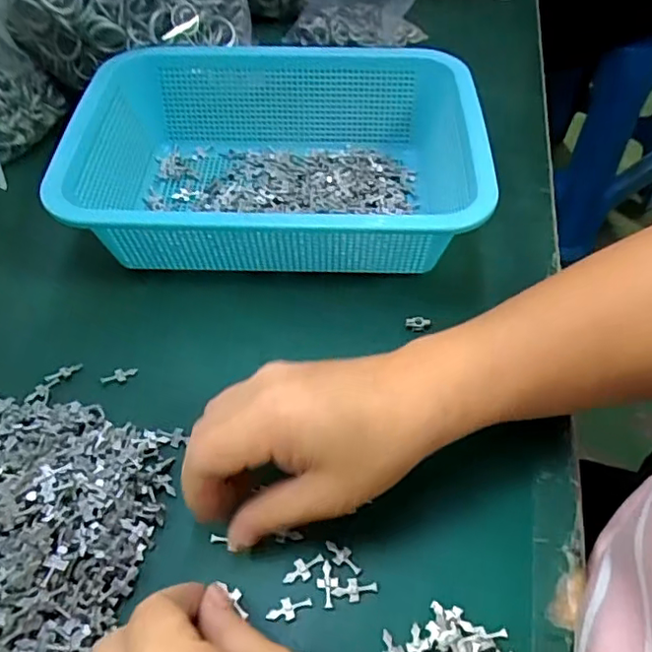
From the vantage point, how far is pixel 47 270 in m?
0.404

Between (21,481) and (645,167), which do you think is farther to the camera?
(645,167)

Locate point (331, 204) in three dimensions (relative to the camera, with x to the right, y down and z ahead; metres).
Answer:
(0.004, -0.089, 0.423)

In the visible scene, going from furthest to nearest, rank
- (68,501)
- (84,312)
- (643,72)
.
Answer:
(643,72) → (84,312) → (68,501)

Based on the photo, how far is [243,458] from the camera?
9.44 inches

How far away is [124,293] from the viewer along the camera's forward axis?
38.9 centimetres

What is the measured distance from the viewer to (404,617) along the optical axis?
269 mm

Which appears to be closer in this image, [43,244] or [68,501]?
[68,501]

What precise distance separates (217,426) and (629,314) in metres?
0.194

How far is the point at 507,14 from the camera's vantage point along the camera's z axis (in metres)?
0.631

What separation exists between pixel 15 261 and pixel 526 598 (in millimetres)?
382

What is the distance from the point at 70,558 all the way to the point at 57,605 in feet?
0.063

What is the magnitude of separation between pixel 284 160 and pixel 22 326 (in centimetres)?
23.1

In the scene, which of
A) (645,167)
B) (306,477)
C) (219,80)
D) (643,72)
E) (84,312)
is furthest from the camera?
(645,167)

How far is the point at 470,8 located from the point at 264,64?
0.307 meters

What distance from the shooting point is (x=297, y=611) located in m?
0.270

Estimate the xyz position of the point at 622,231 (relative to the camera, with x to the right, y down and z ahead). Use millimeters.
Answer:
(725, -230, 1420)

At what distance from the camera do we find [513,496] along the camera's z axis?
309 mm

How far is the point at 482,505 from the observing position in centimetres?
30.9

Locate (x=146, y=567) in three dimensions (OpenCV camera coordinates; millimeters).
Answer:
(-87, 117, 282)

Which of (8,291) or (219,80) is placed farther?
(219,80)

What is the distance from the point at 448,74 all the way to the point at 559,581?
34.9 cm

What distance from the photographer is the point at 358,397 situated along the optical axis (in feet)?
0.813
